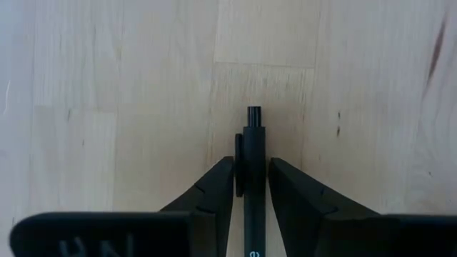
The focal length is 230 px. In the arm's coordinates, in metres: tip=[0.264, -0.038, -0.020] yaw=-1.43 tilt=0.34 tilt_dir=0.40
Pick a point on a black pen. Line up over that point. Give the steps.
Black pen: at (254, 178)
Where the gripper would land: (251, 170)
Gap right in the image: about 0.001 m
Gap up in the image: about 0.000 m
Image right, in the arm's axes = (cos(yaw), sin(yaw)) = (cos(-1.43), sin(-1.43)) = (0.140, -0.990)
Image up, in the arm's axes = (-sin(yaw), cos(yaw)) = (0.990, 0.140)
Move = gap right * image right + gap up * image up = 0.001 * (0.140, -0.990) + 0.000 * (0.990, 0.140) = (0.000, -0.001) m
Target = tip + move = (0.264, -0.038) + (0.000, -0.001) = (0.264, -0.039) m
Length of the move = sqrt(0.000^2 + (-0.001)^2) = 0.001 m
Lined up before the move (within 0.02 m)? 0.001 < 0.02, so yes
